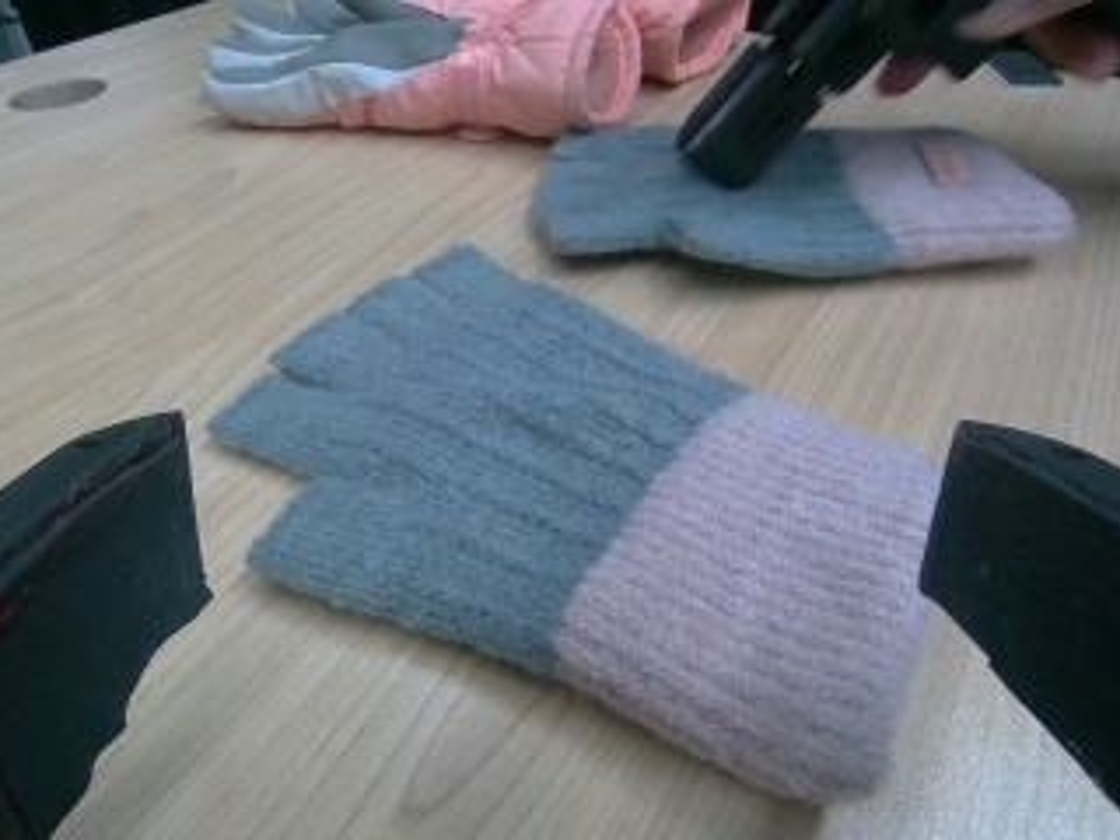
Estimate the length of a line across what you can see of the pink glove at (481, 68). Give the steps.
Physical size ~ 19.3 cm
Edge pixels: (211, 68), (638, 68)
Apparent size = 638 - 211 = 427 px
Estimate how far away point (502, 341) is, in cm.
19.7
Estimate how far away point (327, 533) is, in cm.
15.5
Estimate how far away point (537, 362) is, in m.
0.190
